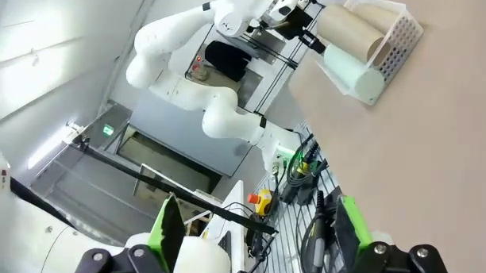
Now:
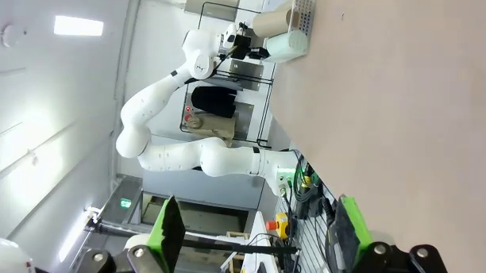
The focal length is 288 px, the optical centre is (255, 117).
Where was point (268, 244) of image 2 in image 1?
[243, 215]
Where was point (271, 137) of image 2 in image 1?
[268, 113]
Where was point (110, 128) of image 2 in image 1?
[118, 53]
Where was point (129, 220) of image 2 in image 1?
[107, 147]
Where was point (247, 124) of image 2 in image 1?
[249, 94]
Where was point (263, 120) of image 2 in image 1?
[266, 94]
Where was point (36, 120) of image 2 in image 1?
[50, 22]
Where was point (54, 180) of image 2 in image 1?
[47, 87]
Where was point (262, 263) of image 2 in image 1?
[229, 232]
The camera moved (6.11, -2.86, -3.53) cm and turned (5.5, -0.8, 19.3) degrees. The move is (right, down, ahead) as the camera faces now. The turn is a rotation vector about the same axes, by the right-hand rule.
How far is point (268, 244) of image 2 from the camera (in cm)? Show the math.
Same point in image 1: (243, 215)
Lens distortion: too large to triangulate
Estimated depth ≈ 113.6 cm
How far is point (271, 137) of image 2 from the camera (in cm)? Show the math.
Same point in image 1: (268, 113)
Lens distortion: small
With the camera's turn undone = (268, 113) rotated by (-5.5, 0.8, -19.3) degrees = (275, 135)
Parallax in x = 275 − 271 = 4 px, too small to triangulate
Estimated depth ≈ 434.9 cm
